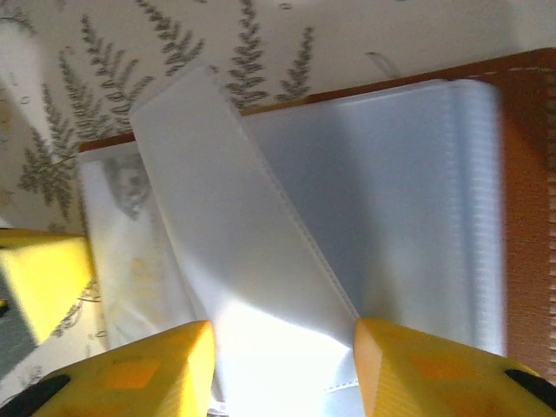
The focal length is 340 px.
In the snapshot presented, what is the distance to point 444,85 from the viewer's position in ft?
0.271

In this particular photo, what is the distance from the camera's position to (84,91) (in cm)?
13.8

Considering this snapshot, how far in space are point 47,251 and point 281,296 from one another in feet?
0.279

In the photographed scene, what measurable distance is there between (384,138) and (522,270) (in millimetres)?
46

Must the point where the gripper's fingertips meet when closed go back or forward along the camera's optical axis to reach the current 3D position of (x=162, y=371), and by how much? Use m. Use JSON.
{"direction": "back", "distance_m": 0.027}

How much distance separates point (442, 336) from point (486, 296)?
0.62 inches

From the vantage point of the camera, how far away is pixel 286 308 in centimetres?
10.4

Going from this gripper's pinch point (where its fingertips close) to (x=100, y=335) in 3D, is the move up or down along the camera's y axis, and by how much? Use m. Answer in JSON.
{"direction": "down", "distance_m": 0.023}

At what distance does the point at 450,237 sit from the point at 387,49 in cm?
5.1

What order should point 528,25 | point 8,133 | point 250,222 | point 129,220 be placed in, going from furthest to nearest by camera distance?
point 8,133 > point 129,220 > point 250,222 > point 528,25

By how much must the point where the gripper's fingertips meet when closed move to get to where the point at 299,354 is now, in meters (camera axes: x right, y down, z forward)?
(0.005, 0.009, 0.011)

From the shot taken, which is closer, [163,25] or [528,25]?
[528,25]

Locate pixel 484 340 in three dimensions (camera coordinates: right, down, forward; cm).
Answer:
(5.3, 3.4, 8.7)

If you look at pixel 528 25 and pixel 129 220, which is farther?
pixel 129 220

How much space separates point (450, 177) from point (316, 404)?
7.8cm

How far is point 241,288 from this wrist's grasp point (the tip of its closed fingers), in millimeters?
23

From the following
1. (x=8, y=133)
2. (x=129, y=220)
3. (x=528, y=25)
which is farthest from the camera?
(x=8, y=133)

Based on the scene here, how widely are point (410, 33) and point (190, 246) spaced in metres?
0.090

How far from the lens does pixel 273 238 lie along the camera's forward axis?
0.104 m

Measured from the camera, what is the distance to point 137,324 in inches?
5.25

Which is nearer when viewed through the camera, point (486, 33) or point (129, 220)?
point (486, 33)

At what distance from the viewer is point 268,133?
0.331ft

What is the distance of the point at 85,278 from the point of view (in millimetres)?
135

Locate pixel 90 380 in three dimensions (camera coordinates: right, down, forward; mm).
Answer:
(-36, 33, 63)

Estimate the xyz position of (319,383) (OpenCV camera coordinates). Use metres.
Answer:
(0.012, 0.054, 0.103)

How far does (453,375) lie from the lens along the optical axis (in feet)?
0.207

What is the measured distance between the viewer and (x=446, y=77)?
0.083 metres
